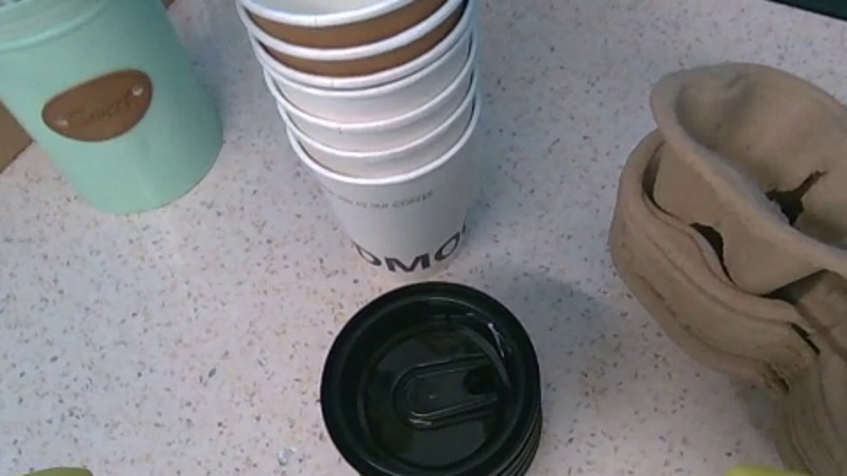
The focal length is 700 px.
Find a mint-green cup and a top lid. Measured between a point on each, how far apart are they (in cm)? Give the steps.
Mint-green cup: at (83, 59), depth: about 34.3 cm
Top lid: at (430, 377), depth: about 30.1 cm
Offset across the image: about 22.7 cm
Depth offset = 34.3 - 30.1 = 4.2 cm
Total distance = sqrt(offset across the image^2 + depth offset^2) = sqrt(22.7^2 + 4.2^2) = 23.1 cm
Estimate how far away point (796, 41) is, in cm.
44.6
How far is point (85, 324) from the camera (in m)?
0.396
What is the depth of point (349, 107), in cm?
25.8
